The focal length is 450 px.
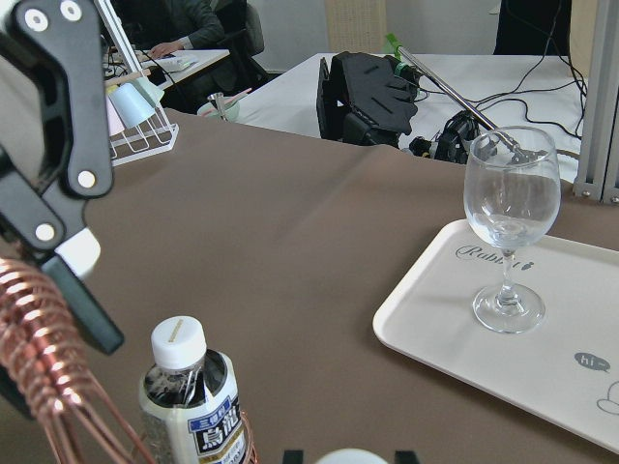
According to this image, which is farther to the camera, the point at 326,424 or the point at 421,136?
the point at 421,136

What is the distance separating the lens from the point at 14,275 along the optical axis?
0.465 ft

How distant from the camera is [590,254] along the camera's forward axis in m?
0.498

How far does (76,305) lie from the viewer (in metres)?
0.163

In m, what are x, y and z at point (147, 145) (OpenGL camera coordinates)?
(-0.403, 0.210, -1.103)

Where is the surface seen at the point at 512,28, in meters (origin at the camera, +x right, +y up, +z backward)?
(0.636, 0.639, -1.410)

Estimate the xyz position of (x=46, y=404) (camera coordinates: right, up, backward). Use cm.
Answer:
(-8.4, -5.5, -14.1)

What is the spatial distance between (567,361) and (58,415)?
1.388 ft

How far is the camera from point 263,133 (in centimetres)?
100.4

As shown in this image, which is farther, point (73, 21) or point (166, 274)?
point (166, 274)

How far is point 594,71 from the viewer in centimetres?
47.9

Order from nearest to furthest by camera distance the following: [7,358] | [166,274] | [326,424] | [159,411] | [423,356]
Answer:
[7,358] → [159,411] → [326,424] → [423,356] → [166,274]

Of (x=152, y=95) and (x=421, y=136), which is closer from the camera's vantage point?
(x=421, y=136)

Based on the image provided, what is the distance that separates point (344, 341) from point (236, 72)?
251.7cm

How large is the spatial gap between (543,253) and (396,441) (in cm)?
28.2

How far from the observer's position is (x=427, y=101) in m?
1.165

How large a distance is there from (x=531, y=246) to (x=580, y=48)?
755mm

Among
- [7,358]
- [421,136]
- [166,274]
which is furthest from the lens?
[421,136]

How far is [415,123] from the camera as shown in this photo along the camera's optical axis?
1.084 metres

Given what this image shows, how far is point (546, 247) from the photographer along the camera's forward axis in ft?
1.727

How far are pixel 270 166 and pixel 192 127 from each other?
1.272 ft

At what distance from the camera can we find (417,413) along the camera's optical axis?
1.357 feet

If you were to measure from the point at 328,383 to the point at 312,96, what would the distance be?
1.092 m
